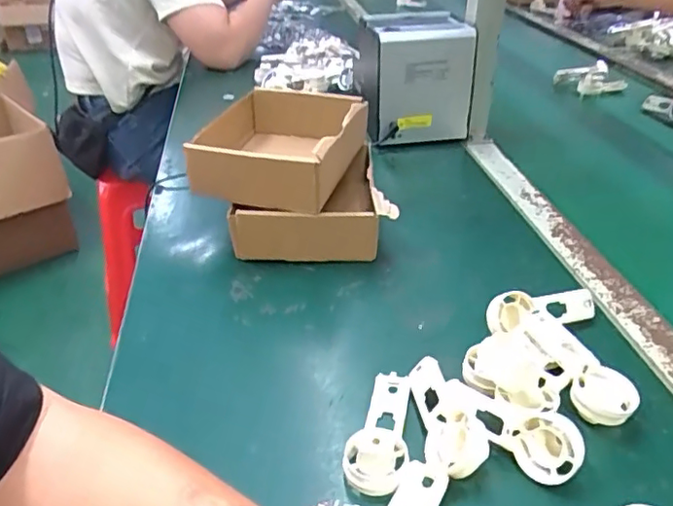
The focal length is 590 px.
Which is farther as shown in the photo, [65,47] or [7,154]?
[7,154]

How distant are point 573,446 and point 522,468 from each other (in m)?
0.034

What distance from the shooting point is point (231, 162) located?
524 millimetres

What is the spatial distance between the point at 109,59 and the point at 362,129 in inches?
29.01

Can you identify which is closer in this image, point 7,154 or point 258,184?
point 258,184

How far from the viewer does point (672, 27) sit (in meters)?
1.300

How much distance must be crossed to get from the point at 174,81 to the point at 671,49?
104.3 cm

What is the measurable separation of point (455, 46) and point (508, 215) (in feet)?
0.789

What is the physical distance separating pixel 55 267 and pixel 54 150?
0.394 m

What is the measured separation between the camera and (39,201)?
1769 mm

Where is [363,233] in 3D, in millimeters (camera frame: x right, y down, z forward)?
(24, -18, 542)

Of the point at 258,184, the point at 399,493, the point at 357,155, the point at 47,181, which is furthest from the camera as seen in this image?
the point at 47,181

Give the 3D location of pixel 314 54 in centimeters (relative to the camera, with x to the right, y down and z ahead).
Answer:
(-3.9, -35.1, 104.8)

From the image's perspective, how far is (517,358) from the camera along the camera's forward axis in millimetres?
414

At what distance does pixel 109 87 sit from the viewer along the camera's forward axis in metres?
1.171

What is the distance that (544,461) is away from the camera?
0.362 meters

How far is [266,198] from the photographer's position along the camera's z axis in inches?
21.16

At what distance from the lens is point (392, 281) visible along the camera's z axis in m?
0.536

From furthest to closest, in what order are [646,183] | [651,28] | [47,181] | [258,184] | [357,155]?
[47,181], [651,28], [646,183], [357,155], [258,184]

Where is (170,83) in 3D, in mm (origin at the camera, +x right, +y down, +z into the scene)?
(-334, -342, 1198)

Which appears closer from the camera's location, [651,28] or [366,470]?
[366,470]

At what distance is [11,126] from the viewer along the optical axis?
5.911 ft

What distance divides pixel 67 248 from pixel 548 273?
1.703m
